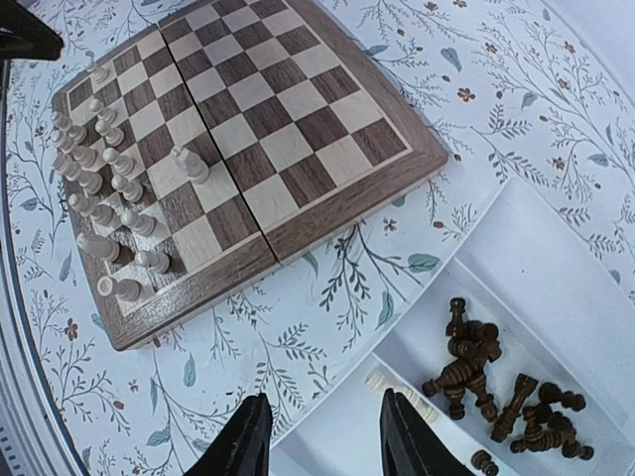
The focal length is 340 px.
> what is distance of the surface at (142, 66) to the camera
264 millimetres.
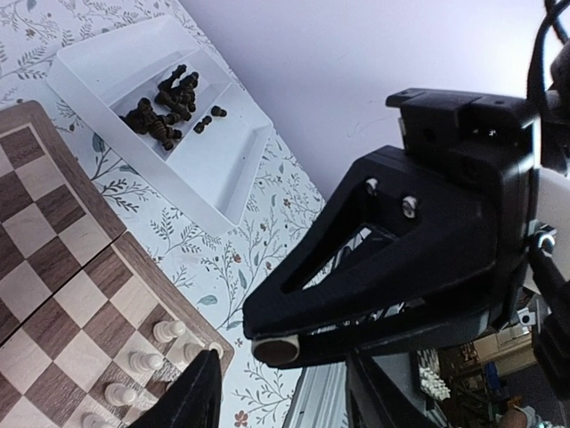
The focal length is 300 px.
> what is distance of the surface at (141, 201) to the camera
274 millimetres.
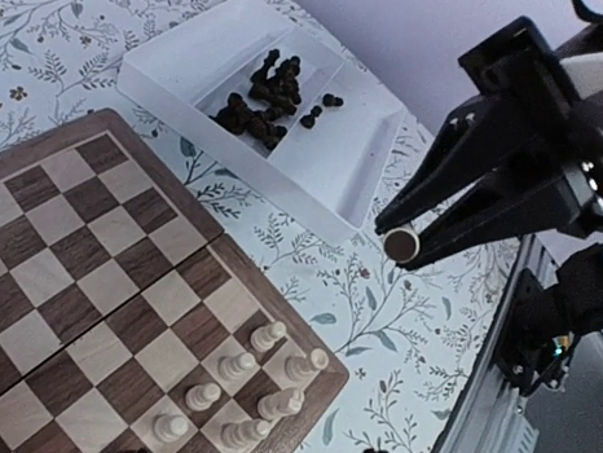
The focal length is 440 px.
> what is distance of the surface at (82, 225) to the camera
264 millimetres.
